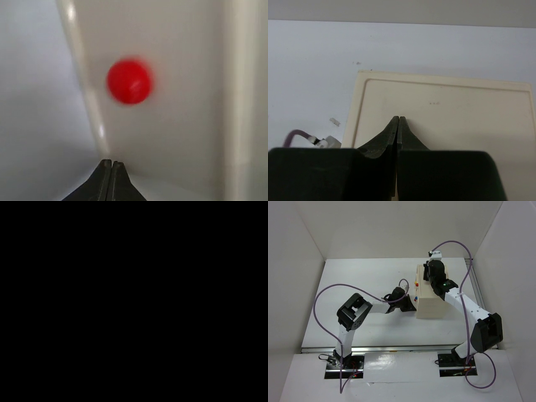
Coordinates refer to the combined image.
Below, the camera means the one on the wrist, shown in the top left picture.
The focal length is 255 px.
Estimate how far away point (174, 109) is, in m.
0.101
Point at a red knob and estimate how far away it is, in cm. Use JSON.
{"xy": [130, 81], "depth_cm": 10.0}
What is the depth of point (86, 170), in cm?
14.7
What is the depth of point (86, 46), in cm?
11.6
